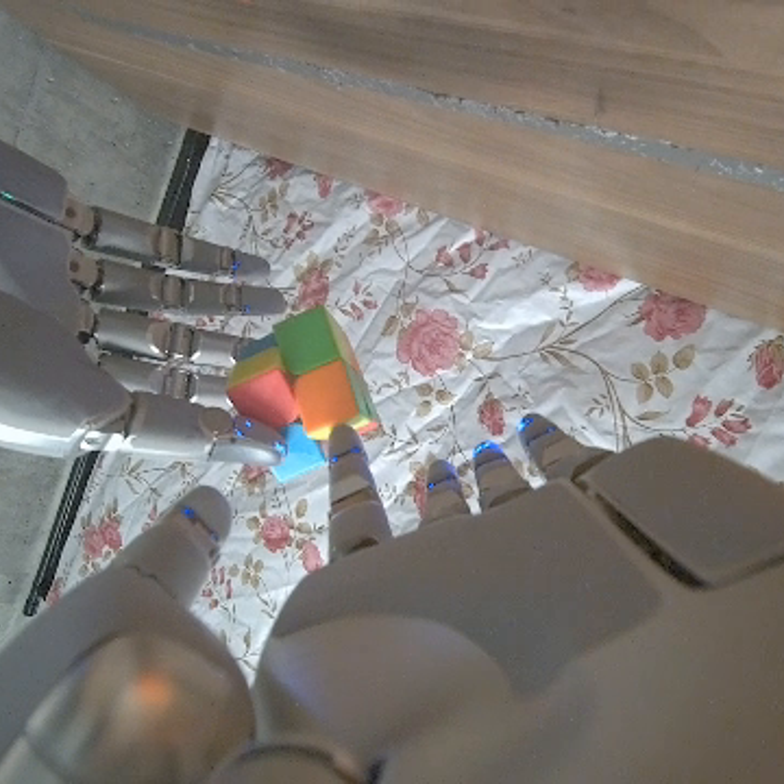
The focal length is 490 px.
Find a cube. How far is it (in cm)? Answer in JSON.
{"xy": [329, 390], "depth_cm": 20.8}
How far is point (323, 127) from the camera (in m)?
0.482
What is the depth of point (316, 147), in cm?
55.6
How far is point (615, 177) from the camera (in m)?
0.322
